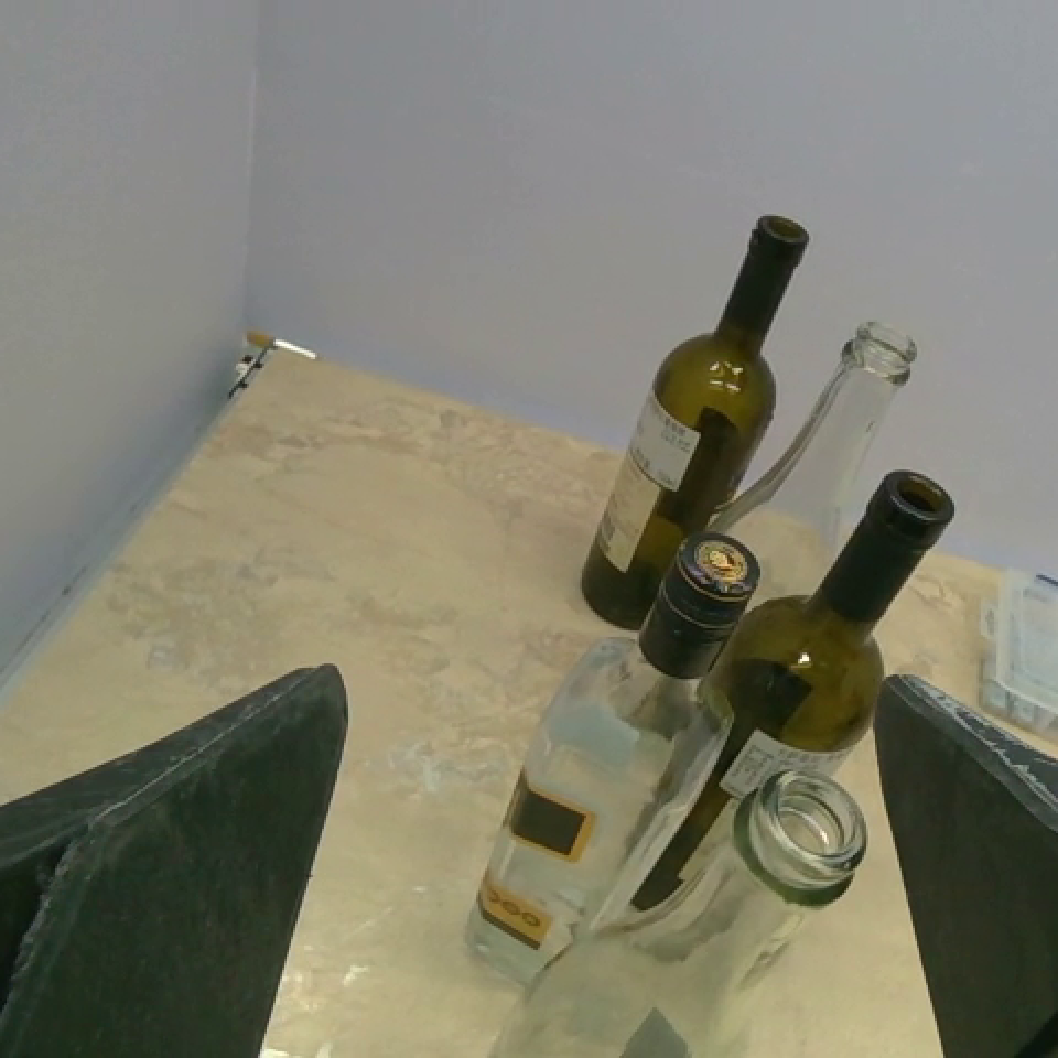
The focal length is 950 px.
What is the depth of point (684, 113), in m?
0.645
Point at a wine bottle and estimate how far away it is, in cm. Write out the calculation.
Pixel: (704, 417)
Opposite edges: (648, 395), (754, 448)
Apparent size = sqrt((754 - 648)^2 + (448 - 395)^2) = 119 px
True size ≈ 7.1 cm
Distance from the camera = focal length * true size / apparent size = 950 * 7.1 / 119 = 56.7 cm
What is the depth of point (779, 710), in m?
0.402
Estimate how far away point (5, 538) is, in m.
0.521
